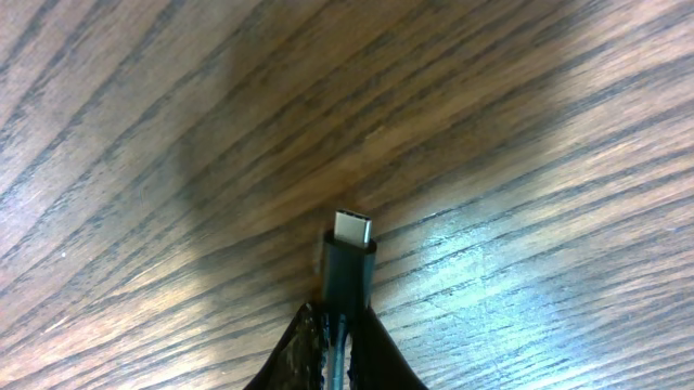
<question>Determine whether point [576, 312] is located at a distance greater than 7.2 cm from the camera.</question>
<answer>Yes.</answer>
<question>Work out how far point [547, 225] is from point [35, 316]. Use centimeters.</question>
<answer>14.7</answer>
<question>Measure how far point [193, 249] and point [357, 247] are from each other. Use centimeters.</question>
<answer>4.3</answer>
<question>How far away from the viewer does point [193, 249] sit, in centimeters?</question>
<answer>9.2</answer>
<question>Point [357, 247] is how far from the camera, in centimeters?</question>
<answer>8.4</answer>
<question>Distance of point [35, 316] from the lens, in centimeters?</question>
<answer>10.7</answer>
